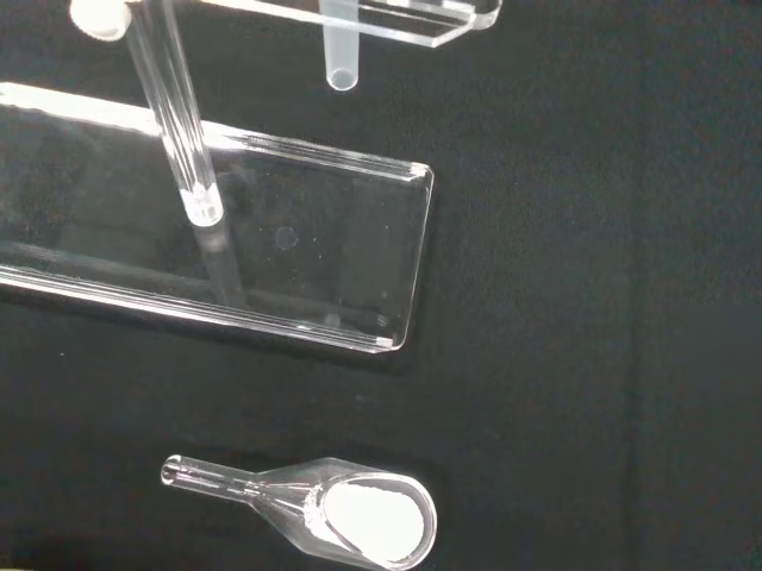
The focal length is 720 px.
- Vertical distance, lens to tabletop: 29.9 centimeters
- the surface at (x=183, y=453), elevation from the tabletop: 0.0 centimeters
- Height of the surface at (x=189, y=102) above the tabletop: 8.9 centimeters
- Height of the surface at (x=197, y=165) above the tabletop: 5.2 centimeters
